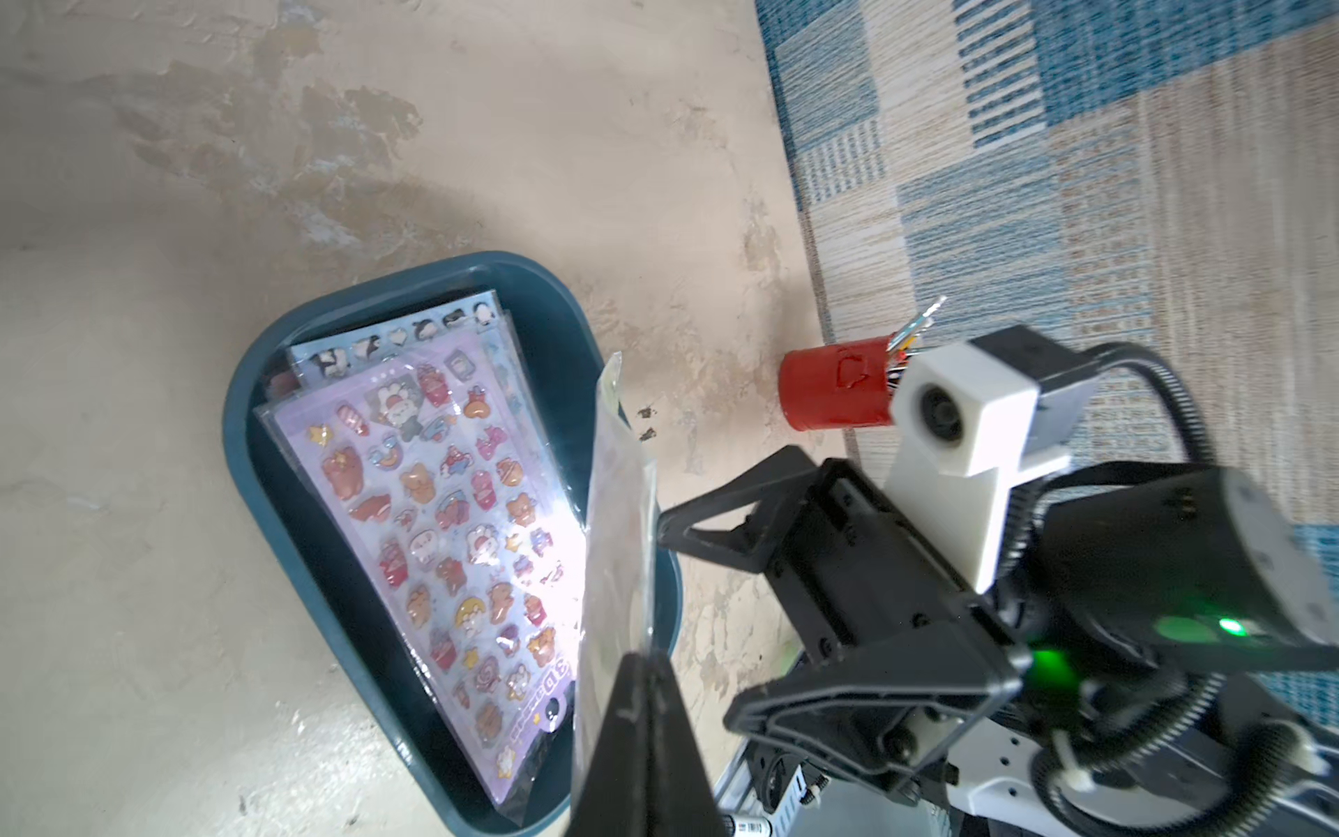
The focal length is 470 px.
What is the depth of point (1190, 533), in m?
0.14
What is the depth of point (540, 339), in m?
0.27
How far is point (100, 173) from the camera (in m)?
0.18
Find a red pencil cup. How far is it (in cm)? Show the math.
Position in the image: (834, 379)
Edges: (778, 387), (886, 380)
Apparent size = √((886 − 778)² + (387 − 380)²) = 108 px
Actual size ≈ 10.7 cm
Depth = focal length × actual size / apparent size = 470 × 10.7 / 108 = 46.6 cm
